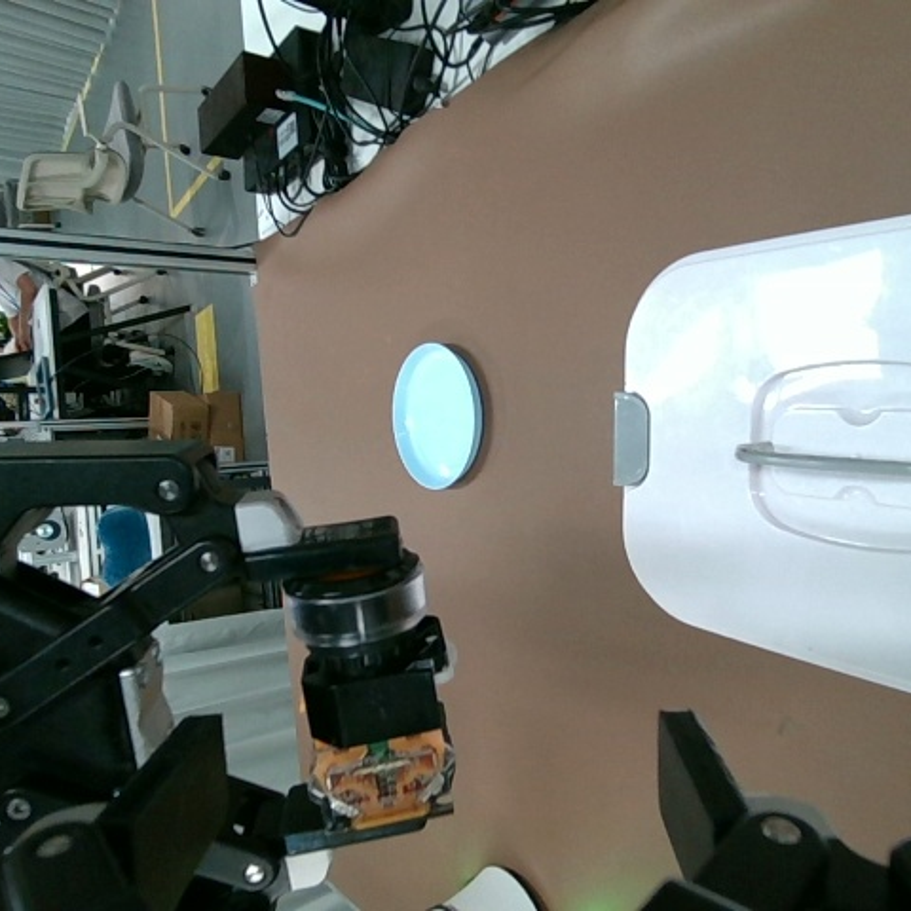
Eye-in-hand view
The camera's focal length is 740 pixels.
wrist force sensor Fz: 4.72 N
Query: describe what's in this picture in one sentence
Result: A black robot gripper holds a black part with a see-through orange end over a brown surface with a light blue dish and a white lidded container, with cables and a workshop in the background.
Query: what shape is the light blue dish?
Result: Round, looks slightly oval here
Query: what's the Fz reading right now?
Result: 4.72 N
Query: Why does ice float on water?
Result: Ice is less dense than liquid water because water expands when it freezes.
Query: the switch at pixel <374, 712> less than 50 mm from the end effector fingertips
Return a boolean.
Result: True
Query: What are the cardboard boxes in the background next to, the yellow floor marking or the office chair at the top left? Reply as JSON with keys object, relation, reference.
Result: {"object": "cardboard boxes", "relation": "next to", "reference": "yellow floor marking"}
